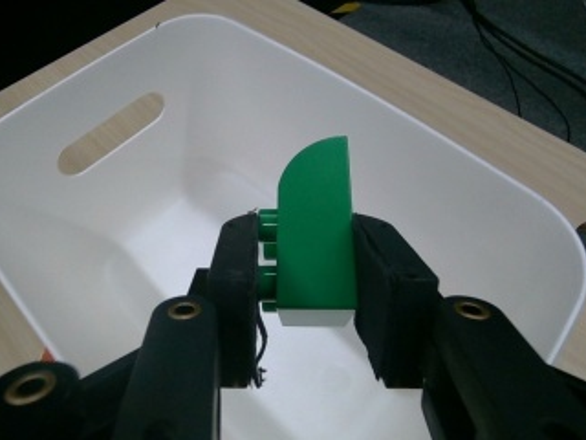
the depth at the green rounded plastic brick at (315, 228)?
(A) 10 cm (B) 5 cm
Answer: A
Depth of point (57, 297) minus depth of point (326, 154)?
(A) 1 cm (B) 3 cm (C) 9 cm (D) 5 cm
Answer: C
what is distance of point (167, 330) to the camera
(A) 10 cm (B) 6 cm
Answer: B
